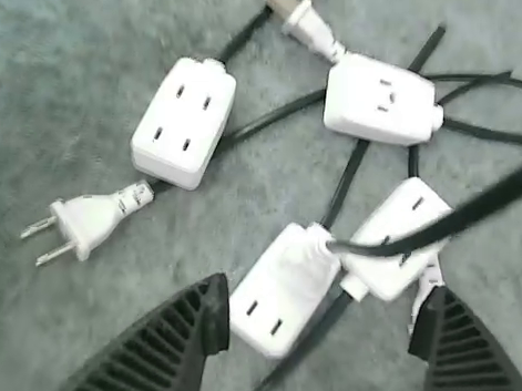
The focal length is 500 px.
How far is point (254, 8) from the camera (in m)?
0.25
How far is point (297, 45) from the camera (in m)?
0.25
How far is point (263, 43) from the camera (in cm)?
24.5
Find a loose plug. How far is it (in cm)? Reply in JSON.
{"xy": [89, 222], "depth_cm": 19.8}
